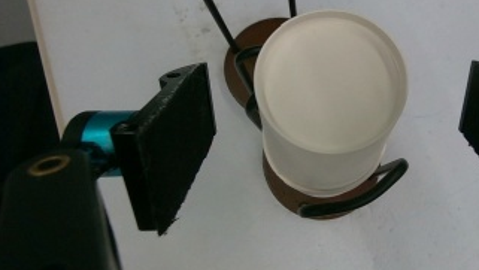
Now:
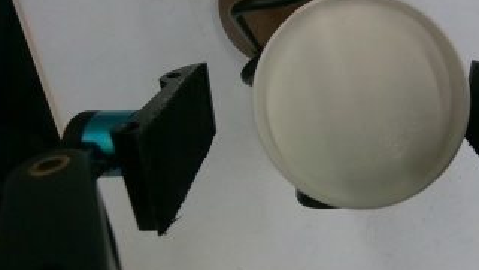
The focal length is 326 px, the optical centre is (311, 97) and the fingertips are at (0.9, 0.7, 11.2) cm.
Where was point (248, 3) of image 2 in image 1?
[248, 51]
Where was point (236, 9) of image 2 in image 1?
[239, 58]
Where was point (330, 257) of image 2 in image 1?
out of view
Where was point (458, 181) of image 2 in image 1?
[458, 213]
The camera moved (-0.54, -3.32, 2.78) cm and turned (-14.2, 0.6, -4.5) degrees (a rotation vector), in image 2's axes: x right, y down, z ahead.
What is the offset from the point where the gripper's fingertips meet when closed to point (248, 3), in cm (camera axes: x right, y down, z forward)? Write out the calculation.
In image 1: (248, 51)
Lens distortion: small
Corrected for the turn = (248, 51) rotated by (14.2, -0.6, 4.5) degrees = (247, -42)
Disparity in y = -42 - 3 = -45 px
Pixels from centre = -42 - 97 = -139 px
Depth = (focal length * move down - pixels from centre * move ahead) / disparity = (326 * (-3.32) - (-139) * 2.78) / (-45) = (-1082.32 - (-386.42)) / (-45) = -695.9 / (-45) = 15.5 cm
Right of the camera = (x - centre x) * depth / focal length = (248 - 311) * 15.5 / 326 = -3.0 cm
Down from the camera = (y - centre y) * depth / focal length = (3 - 97) * 15.5 / 326 = -4.5 cm
From the fingertips = (right, down, depth) - fingertips = (-3.0, -4.5, 15.5) - (0.9, 0.7, 11.2) = (-3.9, -5.2, 4.3) cm
Would closing now pinch that exact spot? no
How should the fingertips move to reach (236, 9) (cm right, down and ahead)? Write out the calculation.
In image 1: (239, 58)
Lens distortion: small
Corrected for the turn = (239, 58) rotated by (14.2, -0.6, 4.5) degrees = (237, -35)
Disparity in y = -35 - 9 = -44 px
Pixels from centre = -35 - 97 = -132 px
Depth = (focal length * move down - pixels from centre * move ahead) / disparity = (326 * (-3.32) - (-132) * 2.78) / (-44) = (-1082.32 - (-366.96)) / (-44) = -715.36 / (-44) = 16.3 cm
Right of the camera = (x - centre x) * depth / focal length = (236 - 311) * 16.3 / 326 = -3.8 cm
Down from the camera = (y - centre y) * depth / focal length = (9 - 97) * 16.3 / 326 = -4.4 cm
From the fingertips = (right, down, depth) - fingertips = (-3.8, -4.4, 16.3) - (0.9, 0.7, 11.2) = (-4.7, -5.1, 5.1) cm
Would closing now pinch that exact spot? no
